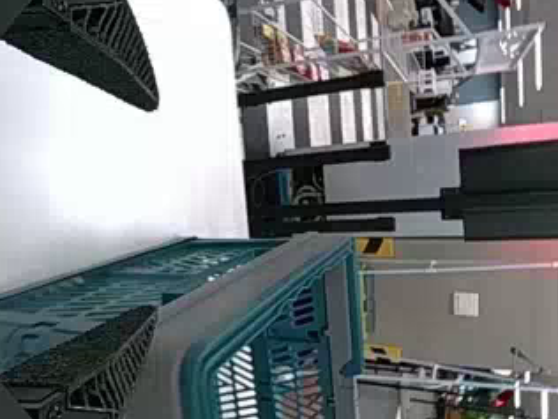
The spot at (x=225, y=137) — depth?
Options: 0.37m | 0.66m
0.66m
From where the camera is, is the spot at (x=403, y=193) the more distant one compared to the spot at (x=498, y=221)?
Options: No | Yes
Yes
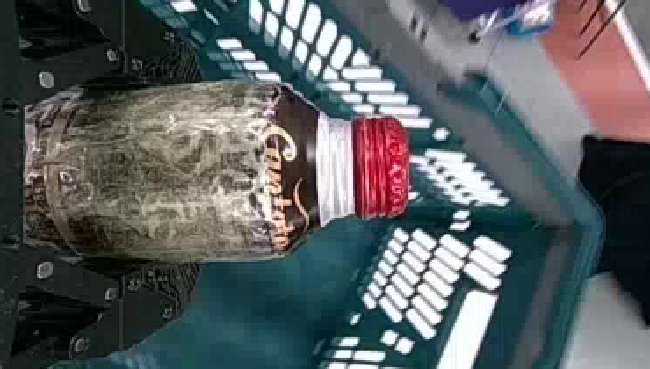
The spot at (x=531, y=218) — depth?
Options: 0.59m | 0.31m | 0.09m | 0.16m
0.31m
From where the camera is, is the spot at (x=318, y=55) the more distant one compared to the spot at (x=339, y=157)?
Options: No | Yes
Yes
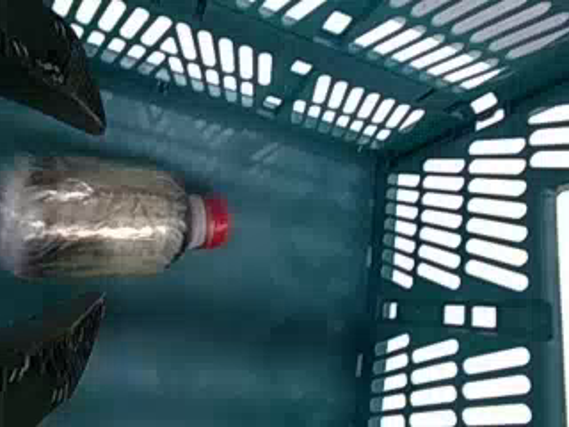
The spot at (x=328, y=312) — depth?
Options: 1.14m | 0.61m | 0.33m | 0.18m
0.33m
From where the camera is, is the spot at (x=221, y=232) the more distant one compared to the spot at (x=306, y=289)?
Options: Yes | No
No
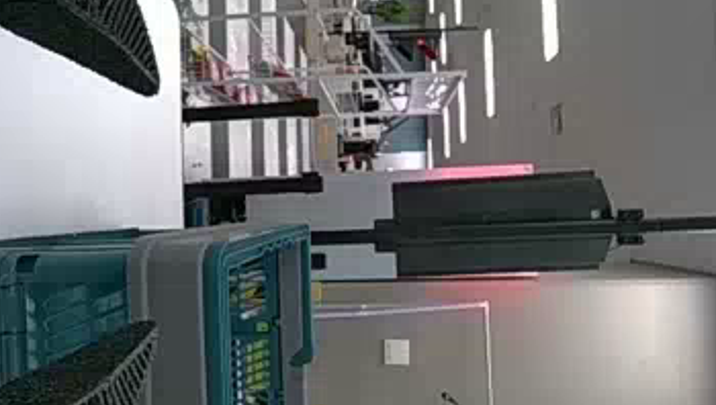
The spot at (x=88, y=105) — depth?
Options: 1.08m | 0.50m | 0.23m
0.50m
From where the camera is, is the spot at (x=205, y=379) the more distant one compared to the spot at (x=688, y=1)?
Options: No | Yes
No
